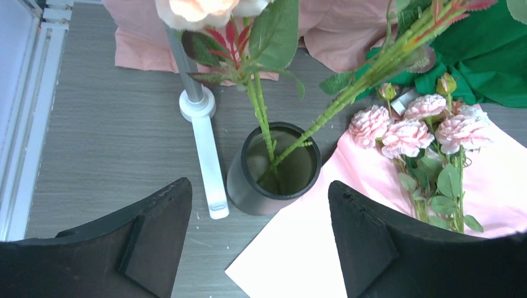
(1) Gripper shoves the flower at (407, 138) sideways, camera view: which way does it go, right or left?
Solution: Right.
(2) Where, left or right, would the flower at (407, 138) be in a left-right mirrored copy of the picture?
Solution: Left.
